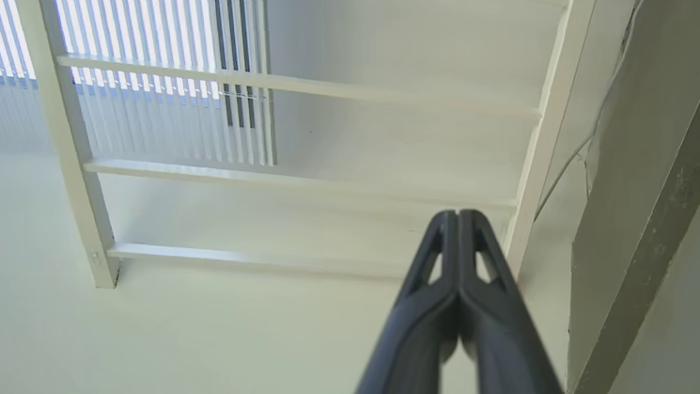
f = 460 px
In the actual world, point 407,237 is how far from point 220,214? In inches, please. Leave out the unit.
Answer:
16.7
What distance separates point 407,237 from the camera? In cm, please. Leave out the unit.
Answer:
105.5
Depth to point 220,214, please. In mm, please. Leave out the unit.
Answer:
1110
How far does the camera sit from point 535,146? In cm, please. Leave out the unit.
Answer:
79.3
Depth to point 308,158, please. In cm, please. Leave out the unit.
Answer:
111.7
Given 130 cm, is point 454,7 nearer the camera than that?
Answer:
Yes.
